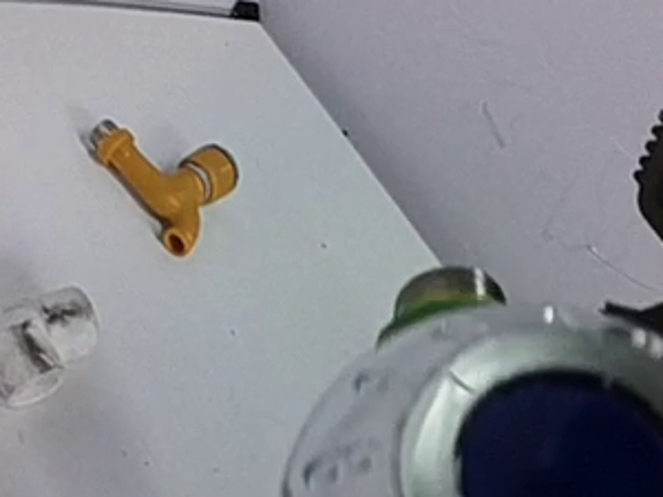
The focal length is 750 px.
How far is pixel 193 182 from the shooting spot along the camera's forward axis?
19.63 inches

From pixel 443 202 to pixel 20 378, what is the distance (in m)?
0.456

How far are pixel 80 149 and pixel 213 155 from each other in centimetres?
9.2

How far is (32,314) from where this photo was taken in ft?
1.144

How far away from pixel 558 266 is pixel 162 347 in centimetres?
36.2

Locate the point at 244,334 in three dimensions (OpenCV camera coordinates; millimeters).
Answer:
(-56, 54, 474)

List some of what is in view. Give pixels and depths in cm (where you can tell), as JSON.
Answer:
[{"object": "clear short fitting", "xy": [29, 343]}, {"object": "yellow-gold faucet", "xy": [169, 186], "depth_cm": 48.9}]

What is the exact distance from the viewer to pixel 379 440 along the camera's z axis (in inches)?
2.34

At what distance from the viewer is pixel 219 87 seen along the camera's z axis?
647 millimetres

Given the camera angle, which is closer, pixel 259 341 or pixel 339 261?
pixel 259 341

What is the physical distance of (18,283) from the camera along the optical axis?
0.398 meters

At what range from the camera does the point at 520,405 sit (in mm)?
61

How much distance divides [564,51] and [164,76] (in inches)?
13.27

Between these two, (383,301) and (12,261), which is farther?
(383,301)

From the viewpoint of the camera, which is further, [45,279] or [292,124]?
[292,124]

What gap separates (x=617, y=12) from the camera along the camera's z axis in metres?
0.576

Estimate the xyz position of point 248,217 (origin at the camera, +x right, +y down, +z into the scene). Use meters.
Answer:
(-0.061, -0.023, 0.555)

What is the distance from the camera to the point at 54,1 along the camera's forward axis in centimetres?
61.1
